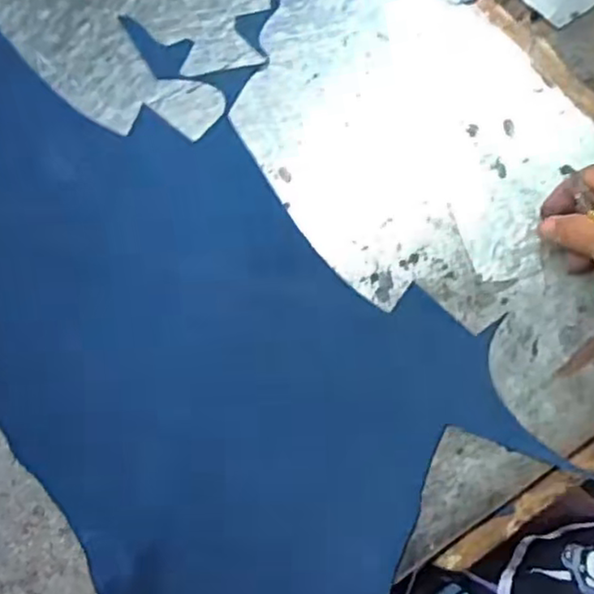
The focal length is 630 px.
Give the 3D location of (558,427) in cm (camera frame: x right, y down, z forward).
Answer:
(18.9, 9.7, 46.7)

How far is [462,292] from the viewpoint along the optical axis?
1.632 ft

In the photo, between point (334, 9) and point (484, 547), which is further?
point (334, 9)

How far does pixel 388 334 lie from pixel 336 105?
0.194 m

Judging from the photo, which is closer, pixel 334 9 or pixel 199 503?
pixel 199 503

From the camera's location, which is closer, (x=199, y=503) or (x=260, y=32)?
(x=199, y=503)

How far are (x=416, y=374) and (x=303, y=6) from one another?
12.63 inches

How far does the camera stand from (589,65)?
55.1cm

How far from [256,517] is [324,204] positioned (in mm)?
257

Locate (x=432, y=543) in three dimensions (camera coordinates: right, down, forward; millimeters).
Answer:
(99, 185, 463)

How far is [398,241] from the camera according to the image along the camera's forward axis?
51.0cm

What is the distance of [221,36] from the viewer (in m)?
0.559

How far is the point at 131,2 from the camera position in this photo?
57.4cm

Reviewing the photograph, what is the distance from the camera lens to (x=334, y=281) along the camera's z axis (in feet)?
1.670

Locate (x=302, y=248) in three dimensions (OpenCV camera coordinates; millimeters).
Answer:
(3, -36, 516)

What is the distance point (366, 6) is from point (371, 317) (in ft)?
0.851

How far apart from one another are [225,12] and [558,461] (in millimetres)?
452

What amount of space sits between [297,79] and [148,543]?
39.9cm

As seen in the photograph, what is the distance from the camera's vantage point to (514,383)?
0.479 m

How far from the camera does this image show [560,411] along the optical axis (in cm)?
47.0

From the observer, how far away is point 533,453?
468 mm
